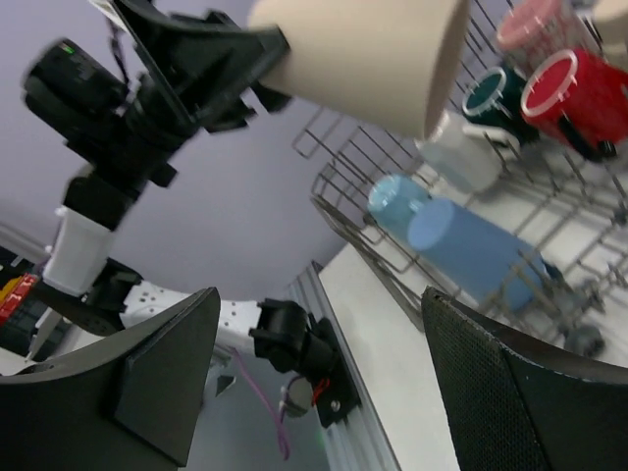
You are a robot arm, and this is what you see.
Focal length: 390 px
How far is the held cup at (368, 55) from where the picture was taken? around 21 cm
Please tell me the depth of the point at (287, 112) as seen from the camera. around 71 cm
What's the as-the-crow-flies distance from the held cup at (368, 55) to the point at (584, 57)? around 29 cm
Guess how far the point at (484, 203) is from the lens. around 57 cm
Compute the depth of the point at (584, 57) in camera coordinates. around 37 cm
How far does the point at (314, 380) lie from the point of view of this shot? around 59 cm
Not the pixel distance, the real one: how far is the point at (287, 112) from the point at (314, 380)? around 47 cm
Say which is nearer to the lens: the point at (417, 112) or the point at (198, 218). the point at (417, 112)
